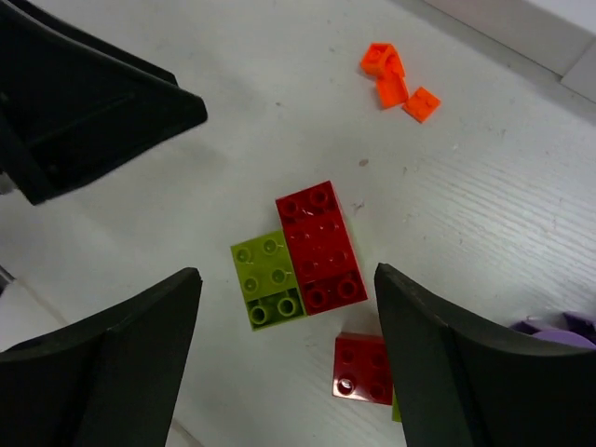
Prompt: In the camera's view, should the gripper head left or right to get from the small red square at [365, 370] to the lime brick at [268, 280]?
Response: Left

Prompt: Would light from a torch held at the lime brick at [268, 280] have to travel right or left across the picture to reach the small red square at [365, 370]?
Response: Right

